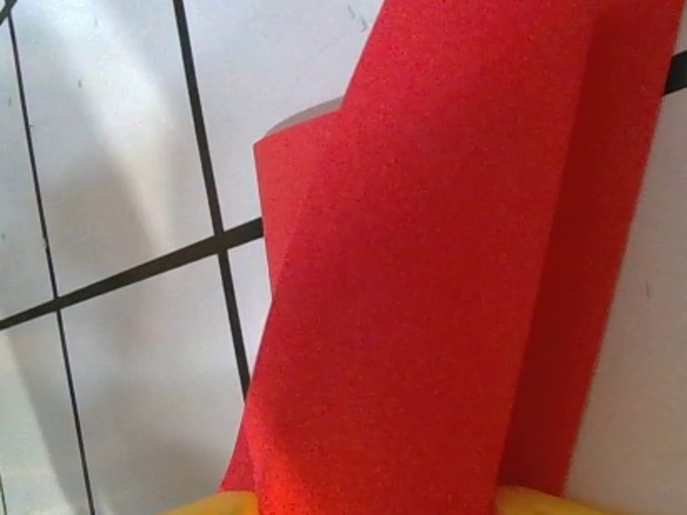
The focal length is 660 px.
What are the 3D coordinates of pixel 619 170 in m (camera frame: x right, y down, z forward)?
(0.032, -0.010, 0.076)

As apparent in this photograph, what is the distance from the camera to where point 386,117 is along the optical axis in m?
0.087

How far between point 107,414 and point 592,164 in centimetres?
16.1

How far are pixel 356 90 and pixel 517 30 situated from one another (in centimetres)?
2.3

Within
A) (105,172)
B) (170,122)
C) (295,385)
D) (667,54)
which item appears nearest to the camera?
(667,54)

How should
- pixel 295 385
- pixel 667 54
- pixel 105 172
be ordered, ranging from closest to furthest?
pixel 667 54 < pixel 295 385 < pixel 105 172

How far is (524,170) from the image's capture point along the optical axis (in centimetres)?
7.9

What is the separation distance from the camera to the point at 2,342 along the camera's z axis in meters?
0.260

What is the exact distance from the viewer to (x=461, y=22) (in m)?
0.082

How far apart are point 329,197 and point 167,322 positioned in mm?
84

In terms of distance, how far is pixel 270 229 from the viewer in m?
0.123

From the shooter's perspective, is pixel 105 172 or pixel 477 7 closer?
pixel 477 7

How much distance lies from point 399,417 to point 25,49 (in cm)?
18.8

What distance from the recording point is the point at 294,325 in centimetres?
9.5

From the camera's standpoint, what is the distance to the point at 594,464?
0.274 ft

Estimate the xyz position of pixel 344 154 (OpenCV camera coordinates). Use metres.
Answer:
(0.000, -0.014, 0.091)

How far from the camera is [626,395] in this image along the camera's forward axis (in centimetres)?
8.0

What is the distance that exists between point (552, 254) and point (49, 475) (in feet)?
0.709

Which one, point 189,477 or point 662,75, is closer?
point 662,75

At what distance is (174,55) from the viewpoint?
14.9 centimetres

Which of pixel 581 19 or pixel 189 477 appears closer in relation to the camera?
pixel 581 19

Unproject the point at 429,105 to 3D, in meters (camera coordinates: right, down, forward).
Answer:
(0.011, -0.019, 0.084)
